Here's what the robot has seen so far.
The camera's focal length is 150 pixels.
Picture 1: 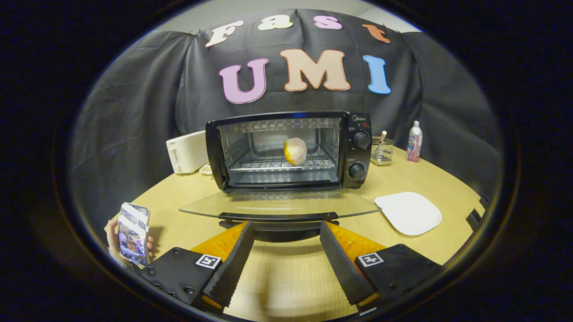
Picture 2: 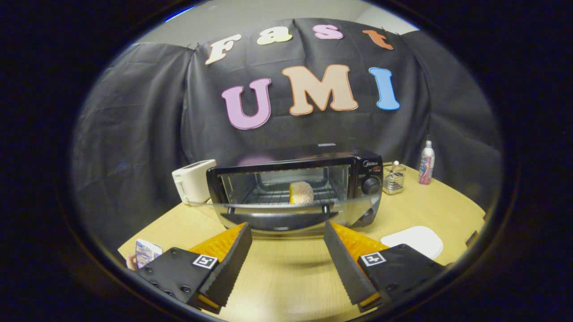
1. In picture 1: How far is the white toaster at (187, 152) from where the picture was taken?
0.455 meters.
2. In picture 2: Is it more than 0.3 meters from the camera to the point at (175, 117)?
Yes.
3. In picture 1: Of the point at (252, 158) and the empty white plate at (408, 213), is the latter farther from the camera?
No.
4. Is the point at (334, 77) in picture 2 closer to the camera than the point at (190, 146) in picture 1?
No.
